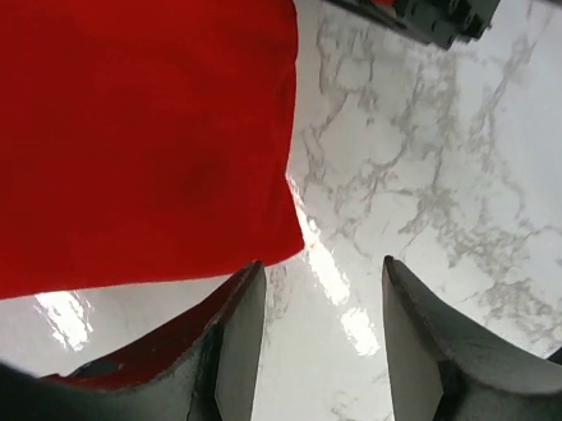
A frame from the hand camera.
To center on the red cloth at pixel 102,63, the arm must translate left.
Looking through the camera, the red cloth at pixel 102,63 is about 7.0 inches away.
